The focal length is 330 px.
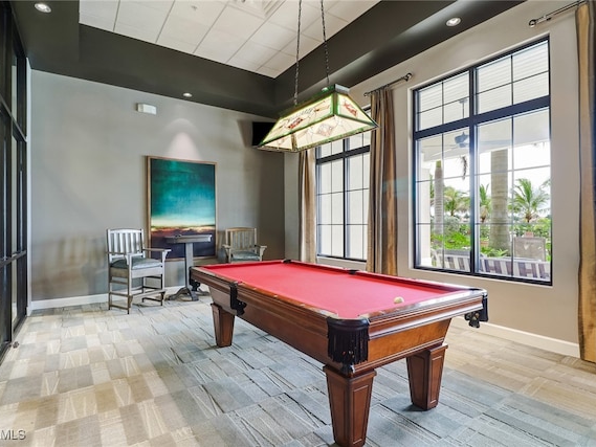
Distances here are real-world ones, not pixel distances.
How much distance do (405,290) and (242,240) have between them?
4.13 m

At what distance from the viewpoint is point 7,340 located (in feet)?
9.69

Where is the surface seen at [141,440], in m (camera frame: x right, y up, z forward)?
(-0.84, -1.16, 1.74)

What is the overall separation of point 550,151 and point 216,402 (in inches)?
140

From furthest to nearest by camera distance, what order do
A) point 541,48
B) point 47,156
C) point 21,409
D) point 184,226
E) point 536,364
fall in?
1. point 184,226
2. point 47,156
3. point 541,48
4. point 536,364
5. point 21,409

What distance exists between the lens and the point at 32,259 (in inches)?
172

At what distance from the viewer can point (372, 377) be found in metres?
1.65

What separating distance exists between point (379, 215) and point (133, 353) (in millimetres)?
3307

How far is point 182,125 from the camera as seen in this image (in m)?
5.50

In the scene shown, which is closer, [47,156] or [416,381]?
[416,381]

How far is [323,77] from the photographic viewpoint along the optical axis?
4831 millimetres

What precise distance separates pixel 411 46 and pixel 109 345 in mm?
4653

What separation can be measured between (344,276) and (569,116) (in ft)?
8.08

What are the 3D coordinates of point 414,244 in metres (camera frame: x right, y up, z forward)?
(1.51, -0.27, 4.34)

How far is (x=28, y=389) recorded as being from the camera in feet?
7.36

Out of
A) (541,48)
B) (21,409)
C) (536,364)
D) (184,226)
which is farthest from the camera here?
(184,226)

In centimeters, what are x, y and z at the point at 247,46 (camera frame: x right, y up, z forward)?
(-74, 257, 477)

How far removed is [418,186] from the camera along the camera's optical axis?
4365 millimetres

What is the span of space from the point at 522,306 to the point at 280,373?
2474mm

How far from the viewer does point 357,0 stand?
12.6ft

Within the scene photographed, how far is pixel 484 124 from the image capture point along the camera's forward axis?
3708 mm

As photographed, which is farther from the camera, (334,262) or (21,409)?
(334,262)

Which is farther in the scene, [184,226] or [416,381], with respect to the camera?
[184,226]
